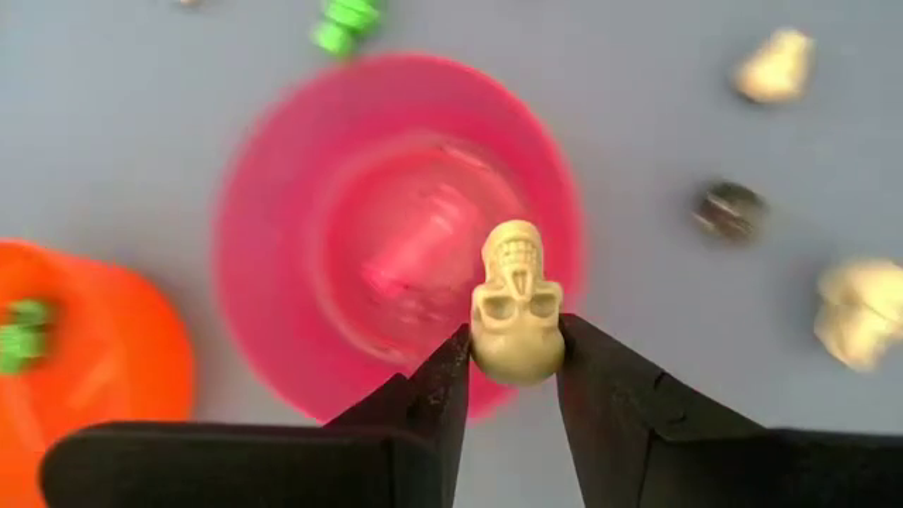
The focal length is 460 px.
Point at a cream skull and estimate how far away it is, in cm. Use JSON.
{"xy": [515, 302], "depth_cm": 9.9}
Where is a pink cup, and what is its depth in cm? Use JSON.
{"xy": [402, 155], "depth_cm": 18.5}
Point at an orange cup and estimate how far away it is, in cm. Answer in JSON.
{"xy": [123, 357], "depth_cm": 16.1}
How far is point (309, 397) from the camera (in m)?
0.149
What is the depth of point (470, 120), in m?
0.161
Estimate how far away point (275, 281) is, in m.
0.171
